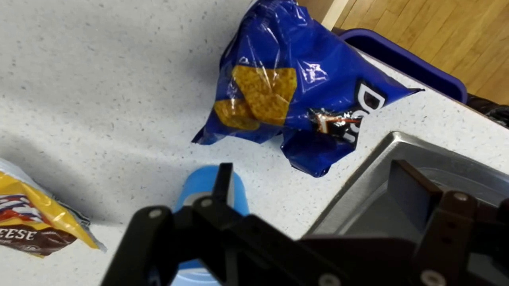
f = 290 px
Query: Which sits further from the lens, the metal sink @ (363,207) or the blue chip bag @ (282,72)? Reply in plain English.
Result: Comparing the blue chip bag @ (282,72) with the metal sink @ (363,207), the object at greater depth is the metal sink.
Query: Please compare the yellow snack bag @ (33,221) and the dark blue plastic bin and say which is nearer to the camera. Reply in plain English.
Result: The yellow snack bag @ (33,221) and the dark blue plastic bin differ in depth, and the closer of them is the yellow snack bag.
